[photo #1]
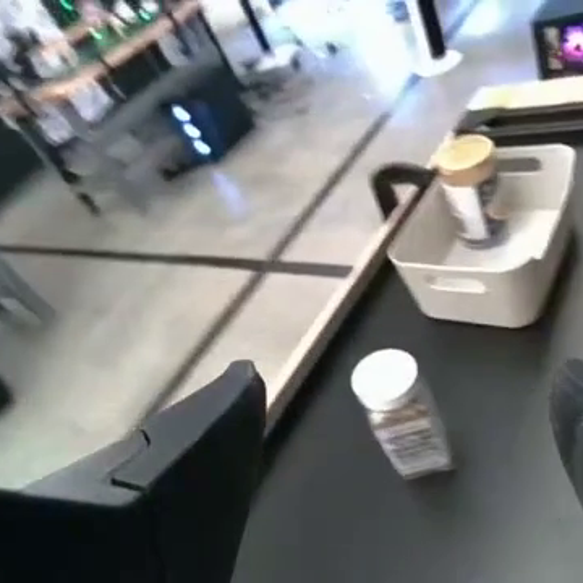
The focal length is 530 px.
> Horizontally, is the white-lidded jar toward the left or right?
right
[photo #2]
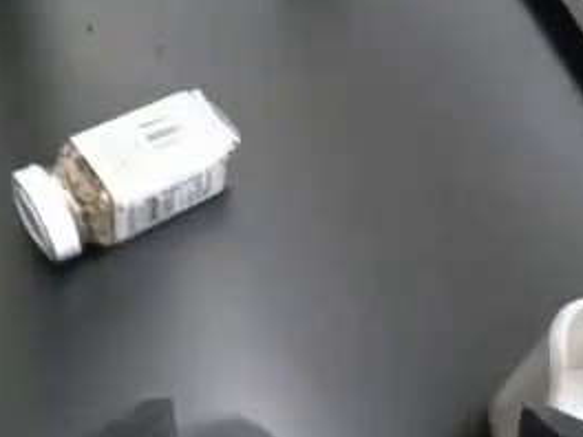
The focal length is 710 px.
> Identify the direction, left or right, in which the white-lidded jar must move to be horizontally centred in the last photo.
right
